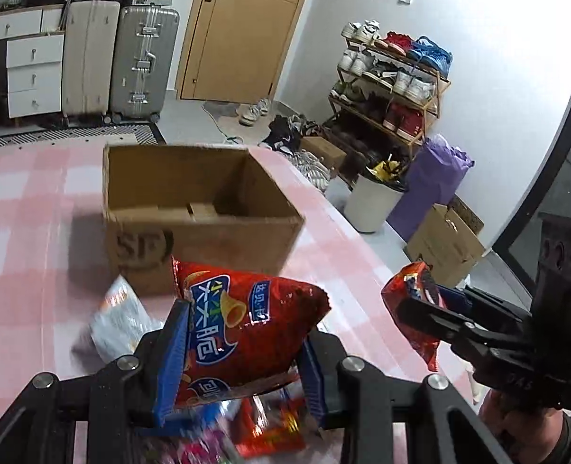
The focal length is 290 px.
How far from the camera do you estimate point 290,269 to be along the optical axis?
46.2 centimetres

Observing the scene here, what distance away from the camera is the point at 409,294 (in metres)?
0.203

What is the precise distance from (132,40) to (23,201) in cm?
176.2

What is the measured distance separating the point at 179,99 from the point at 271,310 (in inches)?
120.11

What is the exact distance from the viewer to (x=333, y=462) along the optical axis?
0.248 meters

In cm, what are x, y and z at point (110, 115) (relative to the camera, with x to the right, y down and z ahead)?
(-128.9, -89.9, 180.9)

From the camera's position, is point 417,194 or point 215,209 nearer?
point 215,209

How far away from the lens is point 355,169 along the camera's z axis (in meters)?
2.286

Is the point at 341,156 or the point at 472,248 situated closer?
the point at 472,248

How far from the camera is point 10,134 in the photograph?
4.294 ft

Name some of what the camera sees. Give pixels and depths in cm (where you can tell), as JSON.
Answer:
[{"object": "shoe rack", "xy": [391, 82], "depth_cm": 192.3}, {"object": "Oreo packet", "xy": [405, 286], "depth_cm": 20.5}, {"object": "red corn-snack bag", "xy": [249, 323], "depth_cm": 10.4}, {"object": "white bin", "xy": [372, 200], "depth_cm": 176.4}, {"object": "silvery packet", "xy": [116, 320], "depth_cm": 24.2}, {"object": "open cardboard box", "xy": [201, 219]}]

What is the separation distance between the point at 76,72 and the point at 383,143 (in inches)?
92.96

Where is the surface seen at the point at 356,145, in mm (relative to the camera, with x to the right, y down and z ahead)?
(588, -694, 2273)

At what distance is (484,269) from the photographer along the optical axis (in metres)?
2.223

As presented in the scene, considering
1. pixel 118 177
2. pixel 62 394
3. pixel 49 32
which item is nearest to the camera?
pixel 62 394

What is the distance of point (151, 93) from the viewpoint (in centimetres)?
184.0

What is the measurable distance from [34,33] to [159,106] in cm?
115.6

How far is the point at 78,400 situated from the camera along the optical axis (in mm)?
53
